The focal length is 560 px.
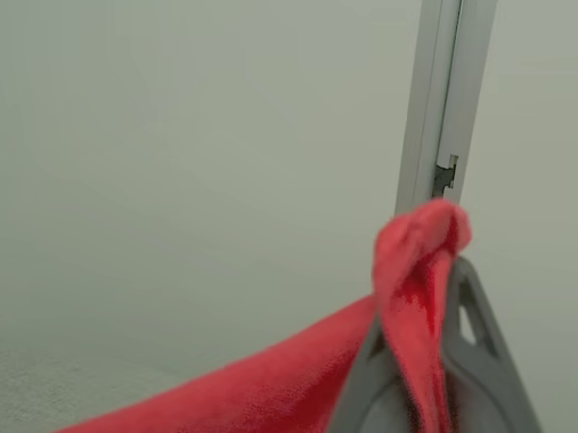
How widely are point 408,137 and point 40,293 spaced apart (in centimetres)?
54.3

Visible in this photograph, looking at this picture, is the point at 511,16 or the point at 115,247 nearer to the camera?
the point at 511,16

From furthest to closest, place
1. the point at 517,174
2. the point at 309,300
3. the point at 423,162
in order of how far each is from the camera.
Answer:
the point at 309,300 → the point at 423,162 → the point at 517,174

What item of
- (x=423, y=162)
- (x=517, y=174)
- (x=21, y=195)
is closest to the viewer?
(x=517, y=174)

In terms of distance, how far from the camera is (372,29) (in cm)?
54.3

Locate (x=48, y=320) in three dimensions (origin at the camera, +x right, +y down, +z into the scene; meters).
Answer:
(-0.311, 0.140, 0.835)

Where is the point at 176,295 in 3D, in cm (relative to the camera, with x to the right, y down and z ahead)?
(-13.3, 9.7, 73.4)

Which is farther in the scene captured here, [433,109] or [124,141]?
[124,141]

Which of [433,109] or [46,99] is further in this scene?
[46,99]

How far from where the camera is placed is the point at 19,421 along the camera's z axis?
37.5cm

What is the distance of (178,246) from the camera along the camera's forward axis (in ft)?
2.331

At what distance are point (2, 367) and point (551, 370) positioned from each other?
1.608 ft

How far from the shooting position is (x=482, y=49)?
0.501 meters

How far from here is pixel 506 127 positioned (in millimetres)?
510

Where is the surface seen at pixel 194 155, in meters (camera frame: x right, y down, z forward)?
(-0.100, -0.067, 0.667)

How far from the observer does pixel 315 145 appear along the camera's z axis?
1.972 feet

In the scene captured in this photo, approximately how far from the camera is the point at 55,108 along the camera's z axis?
72.8 centimetres

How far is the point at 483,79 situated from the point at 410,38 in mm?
80

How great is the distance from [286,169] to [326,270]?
0.120 metres

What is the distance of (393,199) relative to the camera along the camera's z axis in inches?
22.85

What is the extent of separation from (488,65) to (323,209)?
0.756 ft

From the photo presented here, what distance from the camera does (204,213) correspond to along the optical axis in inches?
26.85

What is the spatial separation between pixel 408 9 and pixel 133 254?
0.438m
